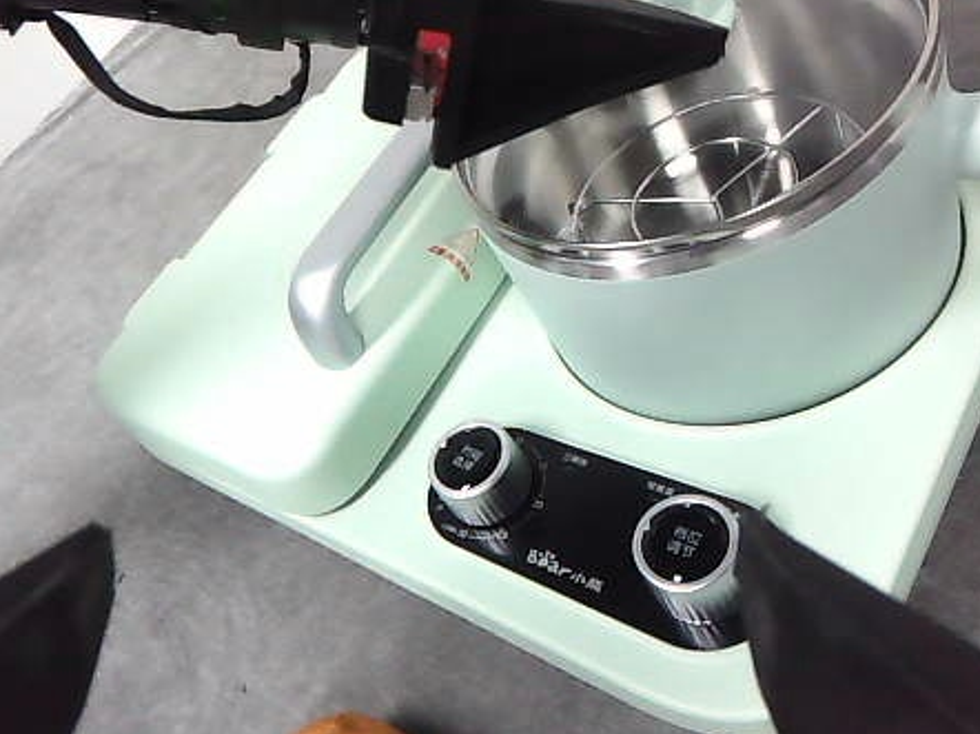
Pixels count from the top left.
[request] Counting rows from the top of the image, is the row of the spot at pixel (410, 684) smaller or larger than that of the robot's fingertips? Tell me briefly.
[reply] The row number is larger for the spot at pixel (410, 684).
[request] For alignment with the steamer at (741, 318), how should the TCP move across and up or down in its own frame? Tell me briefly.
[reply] It's 9.4 cm right and 3.7 cm down.
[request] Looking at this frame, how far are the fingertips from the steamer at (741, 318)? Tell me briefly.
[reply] The gap is 20.0 cm.
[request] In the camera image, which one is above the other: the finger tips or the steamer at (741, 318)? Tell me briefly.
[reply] The steamer at (741, 318) appears above the finger tips in the camera image.
